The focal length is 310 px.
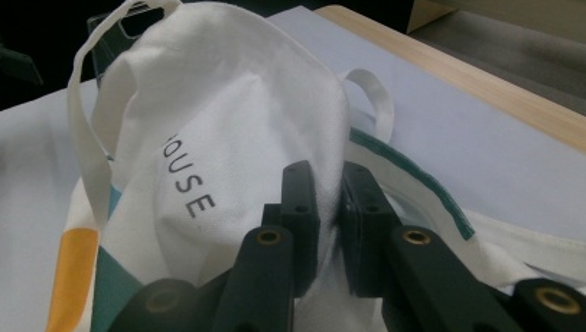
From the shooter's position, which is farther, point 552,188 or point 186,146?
point 552,188

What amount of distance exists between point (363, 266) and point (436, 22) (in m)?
1.85

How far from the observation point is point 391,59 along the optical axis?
15.59 inches

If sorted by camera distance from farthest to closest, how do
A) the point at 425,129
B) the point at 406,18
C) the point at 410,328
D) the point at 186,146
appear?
the point at 406,18, the point at 425,129, the point at 186,146, the point at 410,328

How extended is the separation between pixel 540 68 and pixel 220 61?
1.50 m

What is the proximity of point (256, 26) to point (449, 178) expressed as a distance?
19.8cm

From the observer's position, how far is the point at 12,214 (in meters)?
0.31

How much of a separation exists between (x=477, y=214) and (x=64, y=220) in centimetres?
35.7

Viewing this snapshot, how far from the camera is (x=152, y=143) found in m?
0.17

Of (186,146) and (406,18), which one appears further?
(406,18)

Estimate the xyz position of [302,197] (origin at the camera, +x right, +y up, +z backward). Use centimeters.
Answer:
(0.3, -0.8, -8.6)

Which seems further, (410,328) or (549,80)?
(549,80)

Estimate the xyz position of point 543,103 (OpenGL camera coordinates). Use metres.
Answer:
(0.264, 0.066, -0.327)

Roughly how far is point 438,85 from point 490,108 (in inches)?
2.38

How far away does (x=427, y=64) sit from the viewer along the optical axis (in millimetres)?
397

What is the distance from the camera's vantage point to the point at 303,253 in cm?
7.9

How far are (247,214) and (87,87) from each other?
45.9 cm

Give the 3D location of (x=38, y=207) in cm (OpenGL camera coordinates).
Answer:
(-25.1, -4.1, -30.8)

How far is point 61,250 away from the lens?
0.23 meters

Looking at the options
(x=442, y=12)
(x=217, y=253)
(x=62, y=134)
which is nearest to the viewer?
(x=217, y=253)

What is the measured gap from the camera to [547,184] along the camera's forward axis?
242 mm

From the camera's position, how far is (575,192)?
0.23m

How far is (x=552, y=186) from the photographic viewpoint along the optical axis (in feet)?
0.79
